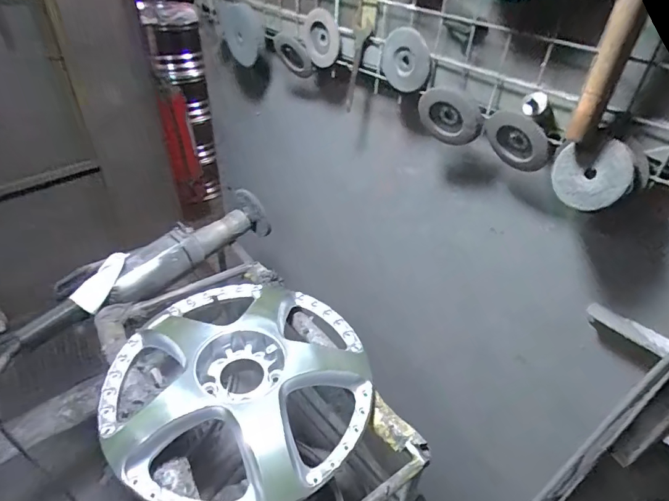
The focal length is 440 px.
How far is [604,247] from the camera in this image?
58.8 cm

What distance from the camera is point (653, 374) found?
0.54 m

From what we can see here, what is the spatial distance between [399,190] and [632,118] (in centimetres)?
43.2

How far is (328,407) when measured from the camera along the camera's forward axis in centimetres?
130.6

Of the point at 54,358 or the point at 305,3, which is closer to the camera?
the point at 305,3

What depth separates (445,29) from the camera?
0.59m

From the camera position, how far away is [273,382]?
69.7 cm

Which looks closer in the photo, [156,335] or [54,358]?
[156,335]

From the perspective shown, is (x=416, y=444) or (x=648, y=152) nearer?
(x=648, y=152)

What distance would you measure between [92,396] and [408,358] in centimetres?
99.9

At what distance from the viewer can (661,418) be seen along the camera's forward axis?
23.00 inches

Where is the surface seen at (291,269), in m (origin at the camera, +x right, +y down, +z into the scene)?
(-0.100, 0.044, 1.014)

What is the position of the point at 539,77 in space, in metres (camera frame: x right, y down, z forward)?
(0.245, -0.208, 0.522)

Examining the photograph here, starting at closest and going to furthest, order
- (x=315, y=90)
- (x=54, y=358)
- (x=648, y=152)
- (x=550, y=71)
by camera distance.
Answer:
(x=648, y=152) → (x=550, y=71) → (x=315, y=90) → (x=54, y=358)

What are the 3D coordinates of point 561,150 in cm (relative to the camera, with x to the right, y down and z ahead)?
(27.3, -12.0, 52.2)

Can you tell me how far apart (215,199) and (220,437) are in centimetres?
155.7

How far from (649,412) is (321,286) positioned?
651 millimetres

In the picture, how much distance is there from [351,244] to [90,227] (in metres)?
0.95

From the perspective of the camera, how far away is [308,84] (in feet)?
2.90

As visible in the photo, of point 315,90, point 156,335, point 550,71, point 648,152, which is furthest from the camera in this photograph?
point 315,90

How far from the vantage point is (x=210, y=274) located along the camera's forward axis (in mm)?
910

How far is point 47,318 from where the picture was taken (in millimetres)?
755

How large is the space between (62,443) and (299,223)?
95.2 cm
